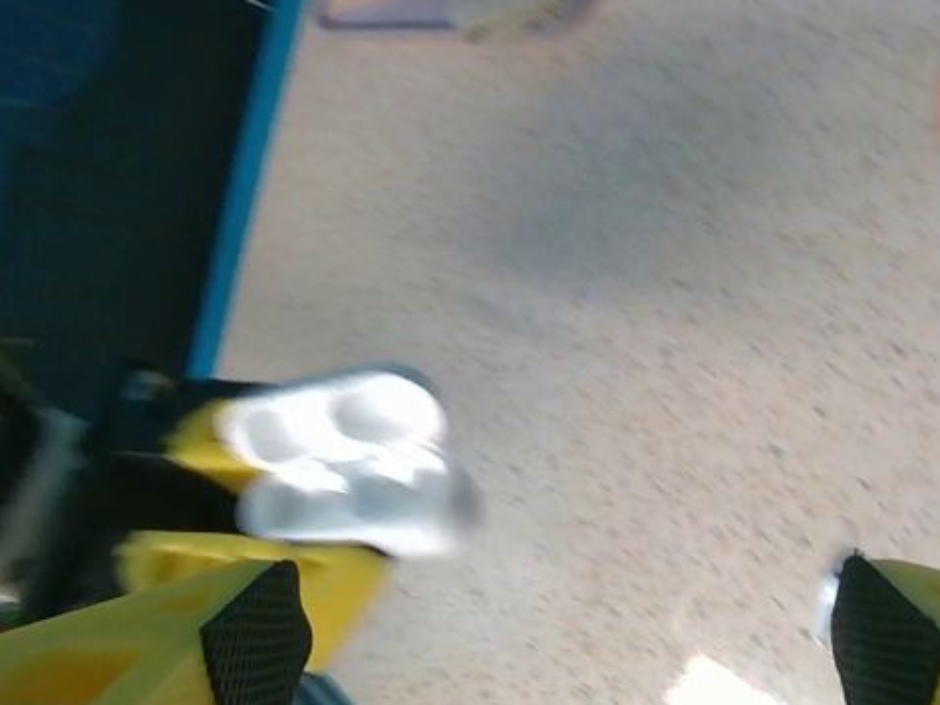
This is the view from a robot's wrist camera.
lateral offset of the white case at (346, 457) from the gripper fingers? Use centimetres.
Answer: 5 centimetres left.
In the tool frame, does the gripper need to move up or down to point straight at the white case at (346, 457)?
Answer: Down.
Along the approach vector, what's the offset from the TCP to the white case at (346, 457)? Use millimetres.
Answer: Around 88 millimetres.
